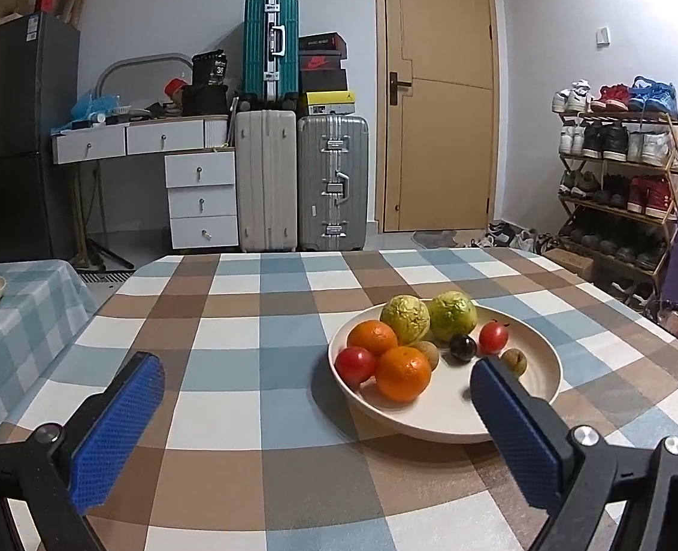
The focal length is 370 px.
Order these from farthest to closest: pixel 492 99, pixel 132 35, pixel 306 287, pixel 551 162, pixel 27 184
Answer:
pixel 492 99 → pixel 551 162 → pixel 132 35 → pixel 27 184 → pixel 306 287

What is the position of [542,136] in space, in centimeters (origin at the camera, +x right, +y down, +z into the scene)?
(164.0, -106.5, 247.2)

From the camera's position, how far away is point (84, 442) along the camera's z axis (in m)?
0.061

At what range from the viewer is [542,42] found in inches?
86.53

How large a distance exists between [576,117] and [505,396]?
7.631 ft

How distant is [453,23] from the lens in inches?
98.06

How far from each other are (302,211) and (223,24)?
1.508 metres

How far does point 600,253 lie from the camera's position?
1598mm

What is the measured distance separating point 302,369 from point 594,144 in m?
2.009

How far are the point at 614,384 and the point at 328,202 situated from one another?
1847 mm

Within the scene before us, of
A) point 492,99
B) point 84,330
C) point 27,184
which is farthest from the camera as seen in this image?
point 492,99

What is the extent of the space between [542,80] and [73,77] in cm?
350.1

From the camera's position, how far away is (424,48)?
251.2cm

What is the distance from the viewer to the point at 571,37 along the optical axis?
1860 mm

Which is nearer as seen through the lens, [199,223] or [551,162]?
[199,223]

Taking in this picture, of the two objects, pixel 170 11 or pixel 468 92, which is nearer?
pixel 170 11

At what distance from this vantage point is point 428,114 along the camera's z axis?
272.6cm

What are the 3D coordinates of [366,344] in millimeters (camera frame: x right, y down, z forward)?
(24, 60, 314)

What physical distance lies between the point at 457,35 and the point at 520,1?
0.752 m

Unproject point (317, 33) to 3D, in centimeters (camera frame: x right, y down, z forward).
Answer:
(-13.3, -175.6, 227.1)

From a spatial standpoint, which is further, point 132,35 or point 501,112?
point 501,112

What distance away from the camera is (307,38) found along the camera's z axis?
189.8 centimetres

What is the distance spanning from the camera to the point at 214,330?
14.60 inches
